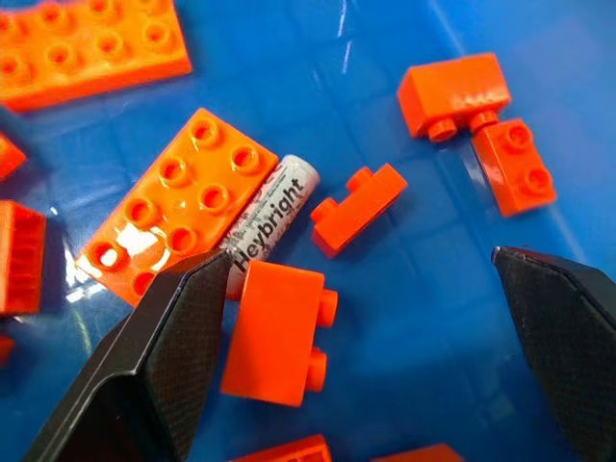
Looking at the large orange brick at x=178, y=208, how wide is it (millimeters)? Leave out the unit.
28

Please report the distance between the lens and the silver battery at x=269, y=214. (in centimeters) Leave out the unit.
10.7

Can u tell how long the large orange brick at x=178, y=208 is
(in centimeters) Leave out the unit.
5.7

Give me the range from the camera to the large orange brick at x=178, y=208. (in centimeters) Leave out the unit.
10.6

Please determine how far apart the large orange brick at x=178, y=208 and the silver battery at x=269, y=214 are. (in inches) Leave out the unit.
1.0

